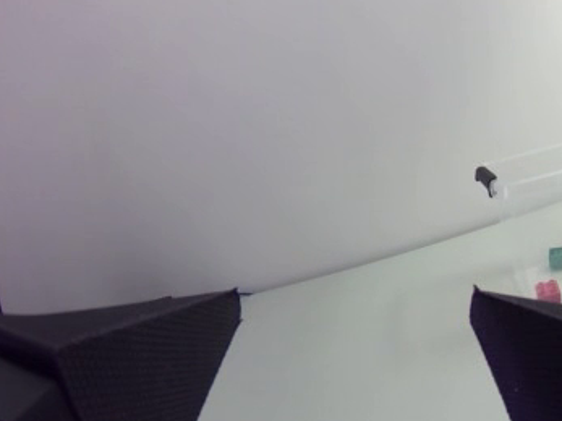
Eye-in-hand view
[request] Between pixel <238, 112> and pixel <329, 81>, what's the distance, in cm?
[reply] Approximately 21 cm.
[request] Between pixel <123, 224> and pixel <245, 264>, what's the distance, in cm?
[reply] Approximately 34 cm.
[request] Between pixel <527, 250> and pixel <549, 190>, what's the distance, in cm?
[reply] Approximately 8 cm.
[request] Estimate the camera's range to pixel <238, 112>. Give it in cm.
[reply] I'd say 79 cm.
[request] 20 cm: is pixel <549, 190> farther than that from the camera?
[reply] Yes.
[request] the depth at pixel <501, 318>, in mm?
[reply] 78 mm or so.
